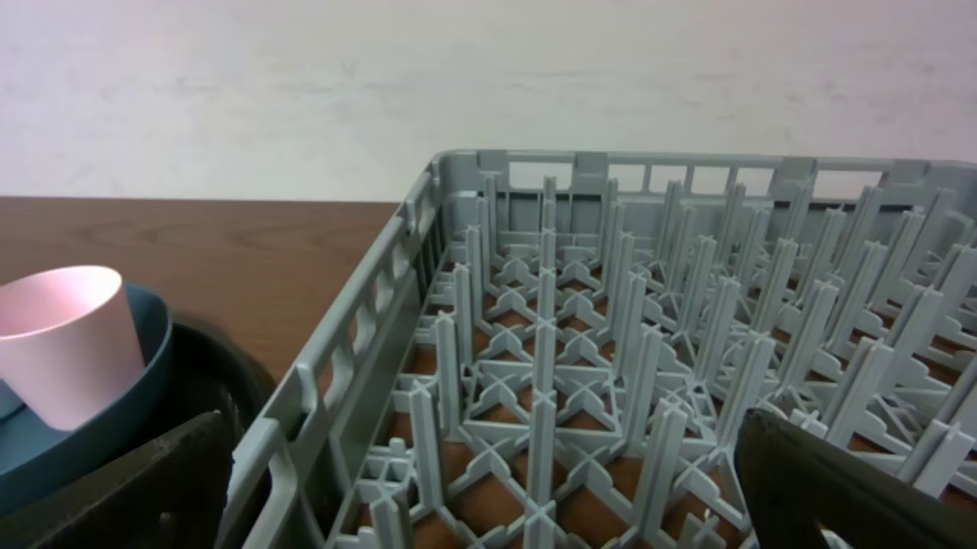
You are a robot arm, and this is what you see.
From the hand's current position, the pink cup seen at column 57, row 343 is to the left.
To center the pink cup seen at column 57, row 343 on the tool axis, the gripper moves 22.4 cm to the left and 6.9 cm down.
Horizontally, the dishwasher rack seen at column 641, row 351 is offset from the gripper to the right.
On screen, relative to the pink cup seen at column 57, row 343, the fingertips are lower.
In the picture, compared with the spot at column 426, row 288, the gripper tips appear lower.
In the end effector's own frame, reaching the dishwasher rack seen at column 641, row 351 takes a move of 8.6 cm to the right, 8.2 cm down and 16.0 cm forward.
